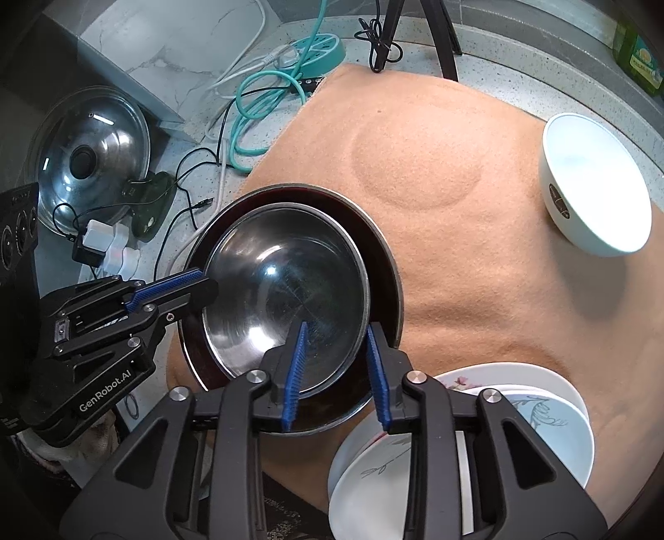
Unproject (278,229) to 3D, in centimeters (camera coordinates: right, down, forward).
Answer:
(-3.3, -2.1, 15.3)

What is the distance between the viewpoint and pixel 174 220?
12.85 inches

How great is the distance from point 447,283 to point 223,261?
153mm

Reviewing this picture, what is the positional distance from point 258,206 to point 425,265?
121 mm

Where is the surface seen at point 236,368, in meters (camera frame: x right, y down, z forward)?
(-0.062, 0.067, 0.146)

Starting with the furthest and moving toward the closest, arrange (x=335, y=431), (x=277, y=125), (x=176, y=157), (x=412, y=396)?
(x=176, y=157), (x=277, y=125), (x=335, y=431), (x=412, y=396)

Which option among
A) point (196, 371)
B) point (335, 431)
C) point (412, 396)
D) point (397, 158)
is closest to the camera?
point (412, 396)

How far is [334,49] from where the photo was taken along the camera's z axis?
0.939ft

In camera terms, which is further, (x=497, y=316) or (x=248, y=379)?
(x=497, y=316)

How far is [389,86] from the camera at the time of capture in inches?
8.89

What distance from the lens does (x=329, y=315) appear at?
145 mm

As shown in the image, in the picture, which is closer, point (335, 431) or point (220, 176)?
point (335, 431)

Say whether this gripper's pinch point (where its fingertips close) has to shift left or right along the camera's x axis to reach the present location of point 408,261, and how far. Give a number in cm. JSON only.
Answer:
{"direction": "right", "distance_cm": 5.4}

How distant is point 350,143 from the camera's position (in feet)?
0.726

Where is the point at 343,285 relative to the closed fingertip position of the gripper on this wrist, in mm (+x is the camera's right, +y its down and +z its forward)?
(5, -24, 12)

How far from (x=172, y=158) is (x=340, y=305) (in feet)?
1.537

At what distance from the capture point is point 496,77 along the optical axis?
8.69 inches

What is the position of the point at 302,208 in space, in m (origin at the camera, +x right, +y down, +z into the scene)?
(-0.017, -0.031, 0.140)

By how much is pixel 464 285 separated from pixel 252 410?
154 millimetres

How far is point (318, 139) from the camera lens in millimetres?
233

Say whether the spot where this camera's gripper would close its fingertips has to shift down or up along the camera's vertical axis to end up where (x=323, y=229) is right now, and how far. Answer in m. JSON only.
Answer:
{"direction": "up", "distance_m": 0.055}

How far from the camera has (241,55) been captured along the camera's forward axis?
33.3 cm

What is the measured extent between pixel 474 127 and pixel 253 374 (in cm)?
25.0

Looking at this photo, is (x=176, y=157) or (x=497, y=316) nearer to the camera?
(x=497, y=316)

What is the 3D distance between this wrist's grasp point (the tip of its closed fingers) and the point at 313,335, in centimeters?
2.1

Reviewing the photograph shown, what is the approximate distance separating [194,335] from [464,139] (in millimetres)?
263

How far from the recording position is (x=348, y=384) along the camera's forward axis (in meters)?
0.126
